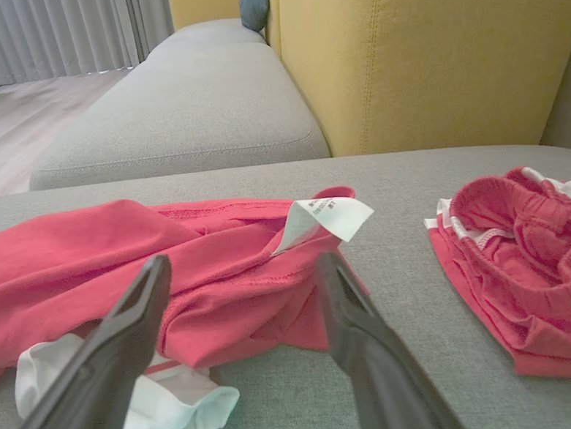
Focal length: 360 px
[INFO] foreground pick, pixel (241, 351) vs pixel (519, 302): Pixel (241, 351).
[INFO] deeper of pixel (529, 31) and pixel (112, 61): Pixel (112, 61).
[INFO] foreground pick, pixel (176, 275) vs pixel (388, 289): Pixel (176, 275).
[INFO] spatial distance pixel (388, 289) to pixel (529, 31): 46 cm.
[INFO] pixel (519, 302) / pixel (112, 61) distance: 400 cm.
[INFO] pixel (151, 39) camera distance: 338 cm.
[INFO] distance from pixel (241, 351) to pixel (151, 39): 386 cm.
